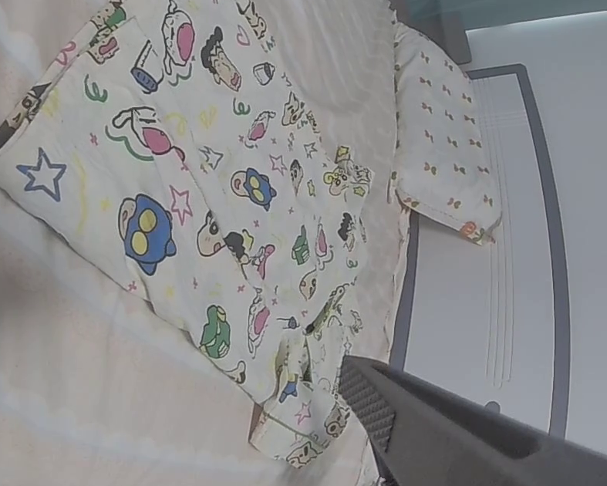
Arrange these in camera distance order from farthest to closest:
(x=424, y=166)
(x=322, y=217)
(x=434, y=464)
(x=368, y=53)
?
(x=424, y=166), (x=368, y=53), (x=322, y=217), (x=434, y=464)

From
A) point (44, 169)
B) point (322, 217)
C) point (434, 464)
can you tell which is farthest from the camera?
point (322, 217)

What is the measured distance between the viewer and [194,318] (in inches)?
11.13

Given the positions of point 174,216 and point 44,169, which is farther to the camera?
point 174,216

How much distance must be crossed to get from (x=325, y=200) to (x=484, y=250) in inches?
32.36

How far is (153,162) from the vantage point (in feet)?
0.770

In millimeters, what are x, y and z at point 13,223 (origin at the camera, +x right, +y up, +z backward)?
(-140, 5, -162)

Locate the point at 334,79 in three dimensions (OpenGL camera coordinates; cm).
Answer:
(6.0, 25.8, -63.5)

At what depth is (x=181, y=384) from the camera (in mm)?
301

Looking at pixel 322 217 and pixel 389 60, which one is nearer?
pixel 322 217

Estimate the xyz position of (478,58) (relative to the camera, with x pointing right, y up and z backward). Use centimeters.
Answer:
(75.1, 69.6, -155.7)

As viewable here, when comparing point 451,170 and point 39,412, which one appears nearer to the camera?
point 39,412

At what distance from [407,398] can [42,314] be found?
0.184m

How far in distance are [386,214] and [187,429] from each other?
80.2 centimetres

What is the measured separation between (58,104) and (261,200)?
238 millimetres

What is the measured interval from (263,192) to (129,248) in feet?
0.624

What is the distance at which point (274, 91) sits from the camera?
41.4 centimetres

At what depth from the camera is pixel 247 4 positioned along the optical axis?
355 millimetres

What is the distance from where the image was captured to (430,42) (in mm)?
1279

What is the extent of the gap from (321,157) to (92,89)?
383 mm

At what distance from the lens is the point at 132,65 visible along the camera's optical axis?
0.213m

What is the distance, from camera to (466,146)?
1.215 meters

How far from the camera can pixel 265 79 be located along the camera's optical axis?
397mm
